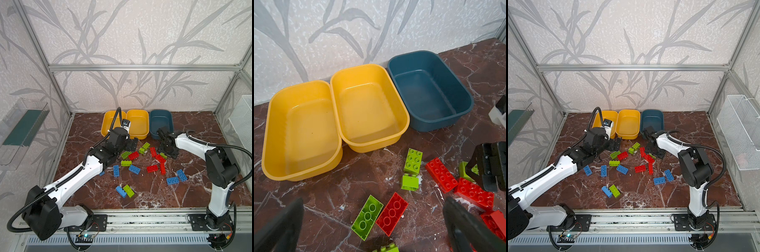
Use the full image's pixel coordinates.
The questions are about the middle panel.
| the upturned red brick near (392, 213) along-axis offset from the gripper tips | 4.3 in |
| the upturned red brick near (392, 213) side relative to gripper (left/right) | right |
